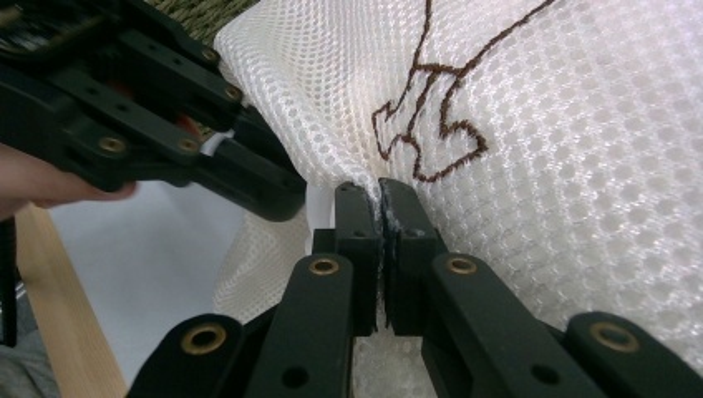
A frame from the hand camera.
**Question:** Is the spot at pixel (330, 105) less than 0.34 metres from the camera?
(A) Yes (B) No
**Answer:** A

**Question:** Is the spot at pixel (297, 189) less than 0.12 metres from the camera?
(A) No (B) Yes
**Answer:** A

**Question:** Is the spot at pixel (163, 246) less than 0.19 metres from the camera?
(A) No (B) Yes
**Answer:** A

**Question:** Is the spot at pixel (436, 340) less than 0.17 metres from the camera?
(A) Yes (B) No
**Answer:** A

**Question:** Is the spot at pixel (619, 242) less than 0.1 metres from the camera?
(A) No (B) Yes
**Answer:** B

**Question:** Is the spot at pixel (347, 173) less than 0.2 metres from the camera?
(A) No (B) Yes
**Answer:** B

